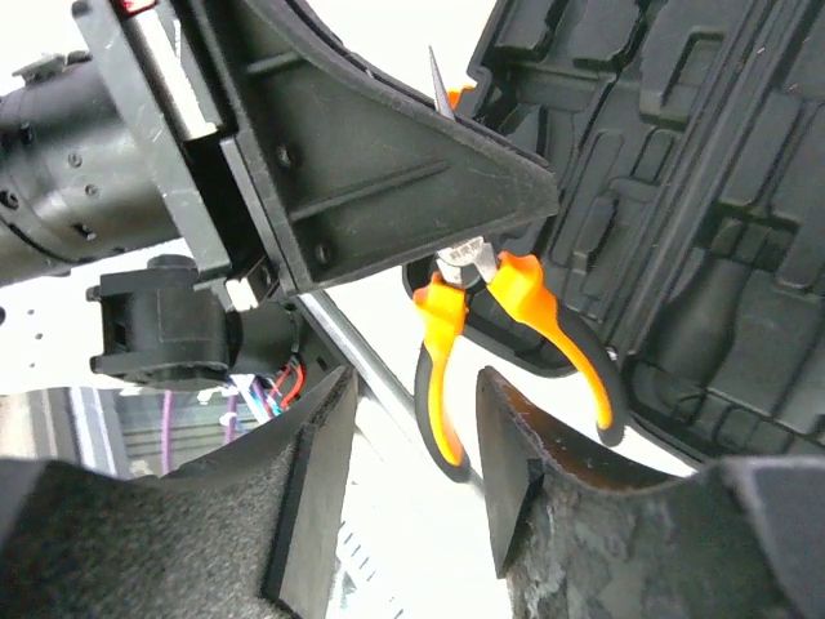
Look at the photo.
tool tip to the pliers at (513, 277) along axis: 1.3 inches
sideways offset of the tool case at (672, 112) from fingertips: 5.1 inches to the right
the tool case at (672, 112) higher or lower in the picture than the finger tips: Higher
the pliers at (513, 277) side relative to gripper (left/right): Right
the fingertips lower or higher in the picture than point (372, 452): Higher
